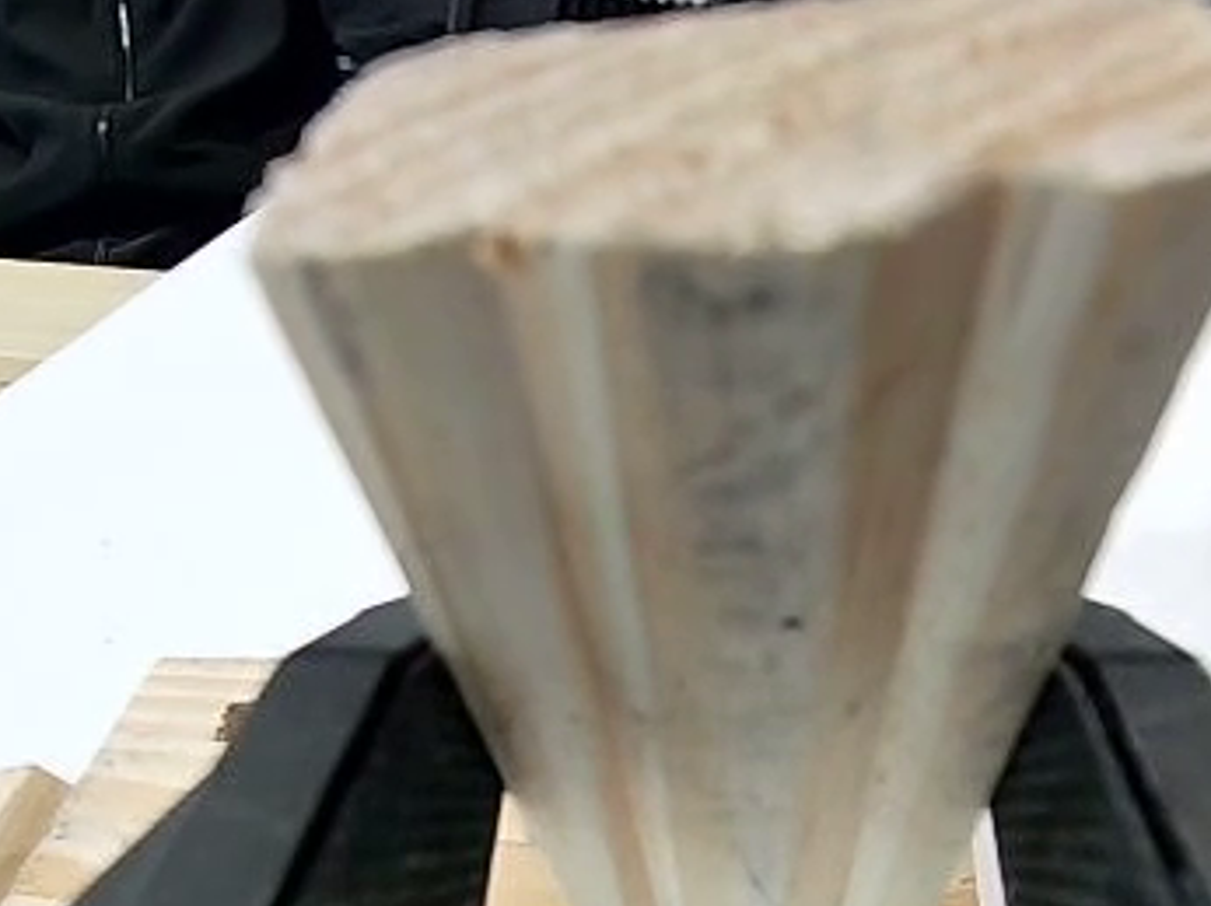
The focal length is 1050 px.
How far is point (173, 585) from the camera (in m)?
0.374
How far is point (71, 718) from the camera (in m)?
0.331
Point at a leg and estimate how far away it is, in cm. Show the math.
Pixel: (775, 529)
Opposite edges: (253, 233), (1076, 613)
Apparent span = √((1076 - 253)² + (613 - 233)²) = 906 px
Physical span ≈ 5.5 cm
Distance = focal length × physical span / apparent span = 1050 × 5.5 / 906 = 6.4 cm
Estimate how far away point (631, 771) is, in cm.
7.9
